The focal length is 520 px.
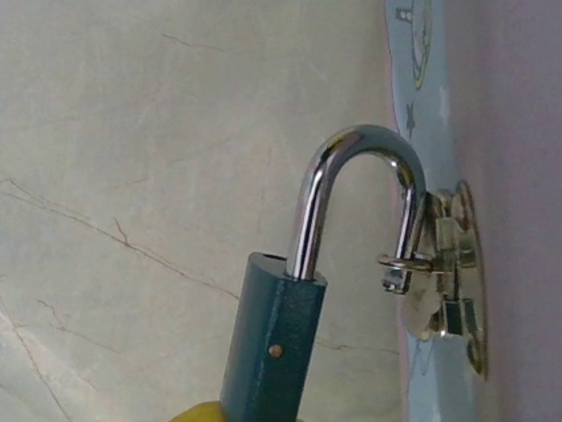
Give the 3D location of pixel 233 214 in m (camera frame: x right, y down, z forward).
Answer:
(-0.012, 0.001, 0.132)

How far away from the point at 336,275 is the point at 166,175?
0.050 m

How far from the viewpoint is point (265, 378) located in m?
0.071

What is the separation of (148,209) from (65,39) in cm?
5.1

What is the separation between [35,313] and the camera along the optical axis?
0.134 m

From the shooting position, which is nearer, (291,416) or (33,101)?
(291,416)

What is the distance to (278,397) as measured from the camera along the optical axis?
2.80 inches

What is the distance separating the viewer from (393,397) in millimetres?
127

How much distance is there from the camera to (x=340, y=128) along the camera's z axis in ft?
0.428

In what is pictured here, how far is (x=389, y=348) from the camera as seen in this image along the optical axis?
5.01 inches

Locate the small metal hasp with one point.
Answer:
(451, 271)

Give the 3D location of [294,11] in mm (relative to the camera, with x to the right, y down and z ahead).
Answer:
(3, -49, 133)

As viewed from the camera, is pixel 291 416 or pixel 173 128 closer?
pixel 291 416

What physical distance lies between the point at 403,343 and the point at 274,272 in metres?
0.063

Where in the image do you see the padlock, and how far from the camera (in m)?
(274,349), 0.070 m

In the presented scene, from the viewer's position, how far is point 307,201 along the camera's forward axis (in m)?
0.074

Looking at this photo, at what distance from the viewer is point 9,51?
5.43 inches

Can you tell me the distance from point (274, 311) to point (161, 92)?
0.083 metres
